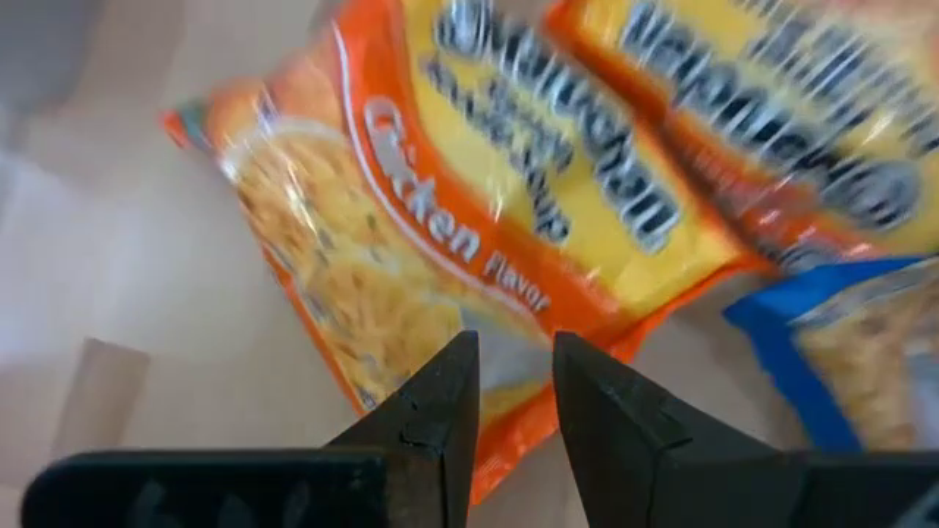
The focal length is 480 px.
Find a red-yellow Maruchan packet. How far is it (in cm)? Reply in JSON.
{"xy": [467, 200], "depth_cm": 11.4}
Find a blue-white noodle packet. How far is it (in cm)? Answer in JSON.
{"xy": [839, 324], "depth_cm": 11.4}
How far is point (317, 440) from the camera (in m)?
0.149
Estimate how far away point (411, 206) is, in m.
0.114
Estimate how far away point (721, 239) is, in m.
0.121
